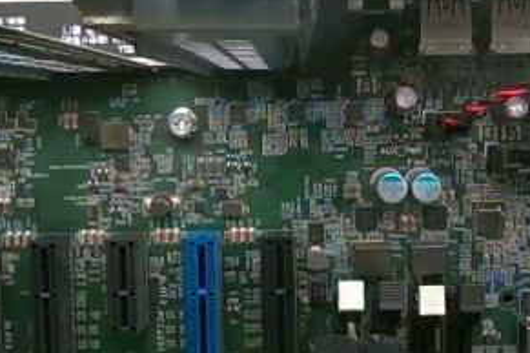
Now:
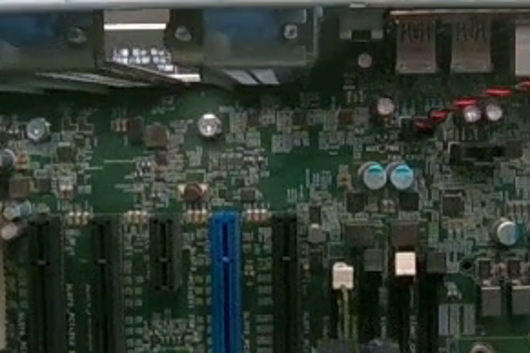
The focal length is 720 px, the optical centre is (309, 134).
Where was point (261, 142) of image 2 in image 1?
[248, 143]
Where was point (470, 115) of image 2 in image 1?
[515, 109]
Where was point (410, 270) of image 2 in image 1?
[438, 308]
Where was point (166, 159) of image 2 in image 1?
[128, 164]
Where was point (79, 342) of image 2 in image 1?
out of view
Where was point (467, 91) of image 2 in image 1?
[509, 78]
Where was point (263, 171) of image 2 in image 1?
[250, 180]
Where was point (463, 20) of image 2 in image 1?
out of view
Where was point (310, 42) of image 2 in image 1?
out of view
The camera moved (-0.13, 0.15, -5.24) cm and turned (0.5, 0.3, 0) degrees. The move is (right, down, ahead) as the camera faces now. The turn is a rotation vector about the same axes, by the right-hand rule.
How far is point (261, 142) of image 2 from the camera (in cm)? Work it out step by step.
Same point in image 1: (248, 143)
Lens distortion: small
Corrected for the turn = (248, 143) rotated by (-0.5, -0.3, 0) degrees = (244, 149)
Disparity in x = 244 - 261 = -17 px
Pixels from centre = 244 - 309 = -65 px
Depth = (focal length × move right - pixels from centre × move ahead) / disparity = (720 × (-0.13) - (-65) × (-5.24)) / (-17) = (-93.6 - 340.6) / (-17) = -434.2 / (-17) = 25.5 cm
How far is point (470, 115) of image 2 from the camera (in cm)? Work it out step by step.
Same point in image 1: (515, 109)
Lens distortion: small
Corrected for the turn = (515, 109) rotated by (-0.5, -0.3, 0) degrees = (511, 115)
Disparity in x = 511 - 470 = 41 px
Pixels from centre = 511 - 309 = 202 px
Depth = (focal length × move right - pixels from centre × move ahead) / disparity = (720 × (-0.13) - 202 × (-5.24)) / 41 = (-93.6 - (-1058.48)) / 41 = 964.88 / 41 = 23.5 cm
